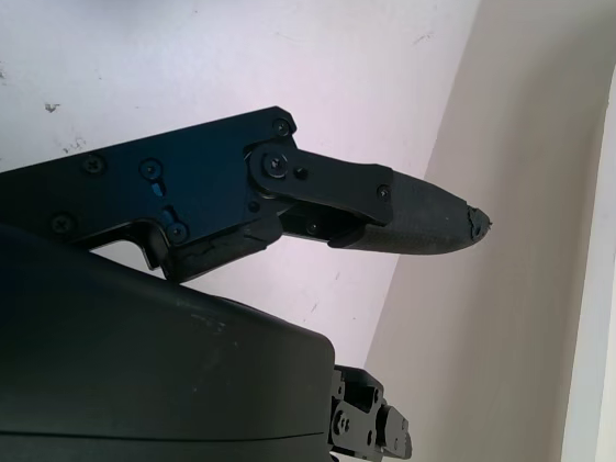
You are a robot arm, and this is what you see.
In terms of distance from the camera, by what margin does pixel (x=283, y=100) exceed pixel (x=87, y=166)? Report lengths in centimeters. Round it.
Something like 19 cm.
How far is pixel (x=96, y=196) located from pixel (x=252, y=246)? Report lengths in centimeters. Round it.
Estimated: 3 cm.
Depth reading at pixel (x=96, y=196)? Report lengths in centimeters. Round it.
Its depth is about 7 cm.
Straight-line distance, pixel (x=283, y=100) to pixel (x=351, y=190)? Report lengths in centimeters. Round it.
Around 19 cm, point to point.
